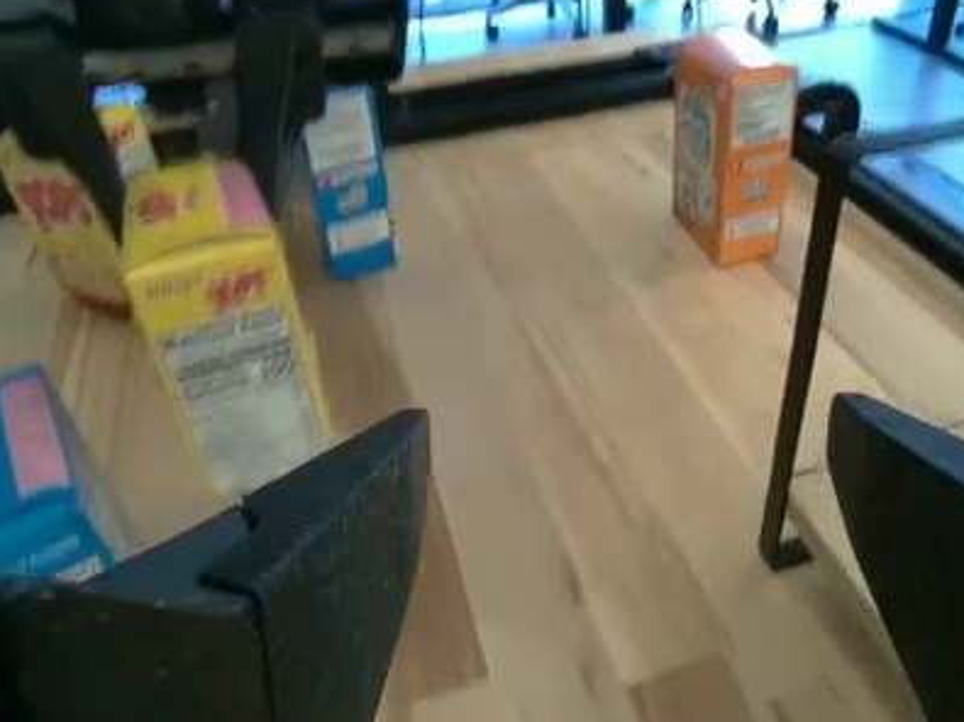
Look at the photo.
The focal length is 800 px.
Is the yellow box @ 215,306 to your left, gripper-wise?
yes
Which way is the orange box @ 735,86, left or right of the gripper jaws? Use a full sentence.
With respect to the fingers, the orange box @ 735,86 is located on the right.
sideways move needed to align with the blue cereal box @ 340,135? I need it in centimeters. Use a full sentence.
I need to move sideways to line up with the blue cereal box @ 340,135, and the move is 13.4 centimeters to the left.
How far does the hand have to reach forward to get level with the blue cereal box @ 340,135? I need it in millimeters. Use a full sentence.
The fingertips would draw level with the blue cereal box @ 340,135 after a forward move of 348 millimeters.
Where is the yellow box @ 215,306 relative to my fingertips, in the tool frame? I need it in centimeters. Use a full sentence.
Measured from the fingertips in the end effector's frame, the yellow box @ 215,306 lies 11.1 centimeters to the left, 2.9 centimeters down and 11.7 centimeters forward.
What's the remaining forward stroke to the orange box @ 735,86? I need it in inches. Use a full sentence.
Along the gripper's pointing direction, the orange box @ 735,86 lies ahead of the fingertips by 13.3 inches.
